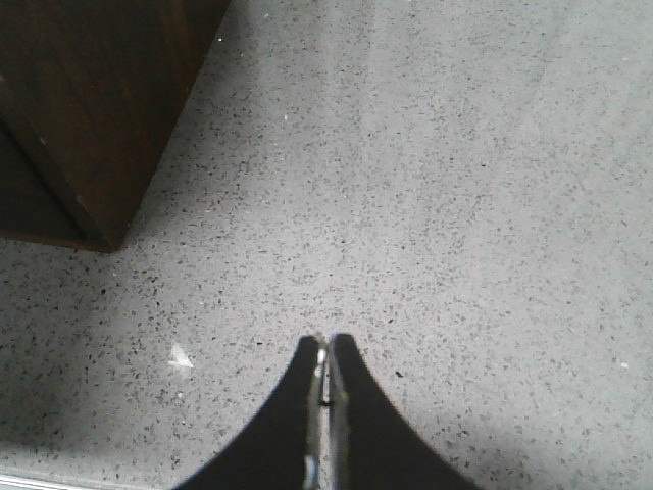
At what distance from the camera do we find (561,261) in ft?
0.952

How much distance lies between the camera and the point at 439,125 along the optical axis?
1.145 feet

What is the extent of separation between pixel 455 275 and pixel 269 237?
110 mm

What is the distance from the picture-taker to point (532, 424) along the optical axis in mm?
242

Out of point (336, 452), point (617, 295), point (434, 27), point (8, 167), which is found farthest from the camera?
point (434, 27)

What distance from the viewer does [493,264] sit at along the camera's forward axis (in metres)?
0.289

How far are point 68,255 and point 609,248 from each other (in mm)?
312

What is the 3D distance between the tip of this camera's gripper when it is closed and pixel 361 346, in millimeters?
147

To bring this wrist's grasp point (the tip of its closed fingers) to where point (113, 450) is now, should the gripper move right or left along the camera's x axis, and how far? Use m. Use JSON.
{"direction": "left", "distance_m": 0.100}

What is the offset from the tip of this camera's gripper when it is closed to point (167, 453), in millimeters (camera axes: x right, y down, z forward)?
(-75, 69, 114)

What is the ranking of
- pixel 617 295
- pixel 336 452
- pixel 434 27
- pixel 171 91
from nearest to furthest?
1. pixel 336 452
2. pixel 617 295
3. pixel 171 91
4. pixel 434 27

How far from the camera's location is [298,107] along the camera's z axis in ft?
1.164

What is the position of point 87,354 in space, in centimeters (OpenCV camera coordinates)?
(-12.3, 6.1, 25.5)

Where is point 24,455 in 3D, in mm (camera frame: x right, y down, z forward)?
(-139, 101, 229)

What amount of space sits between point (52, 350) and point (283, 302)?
118 mm

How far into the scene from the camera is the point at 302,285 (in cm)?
27.9

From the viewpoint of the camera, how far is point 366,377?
9.4 centimetres

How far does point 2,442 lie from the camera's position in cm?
23.2

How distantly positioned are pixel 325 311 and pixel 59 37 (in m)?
0.175

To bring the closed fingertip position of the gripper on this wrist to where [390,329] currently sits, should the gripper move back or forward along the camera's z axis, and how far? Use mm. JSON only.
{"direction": "forward", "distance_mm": 149}

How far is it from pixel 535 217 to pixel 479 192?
37 mm

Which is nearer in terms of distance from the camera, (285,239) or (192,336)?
(192,336)

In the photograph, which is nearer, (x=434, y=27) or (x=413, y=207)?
(x=413, y=207)

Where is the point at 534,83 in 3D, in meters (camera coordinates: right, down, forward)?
(0.151, -0.112, 0.374)

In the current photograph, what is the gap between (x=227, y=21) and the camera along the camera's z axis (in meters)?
0.404

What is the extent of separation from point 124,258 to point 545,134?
28.3 cm

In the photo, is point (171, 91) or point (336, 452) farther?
point (171, 91)
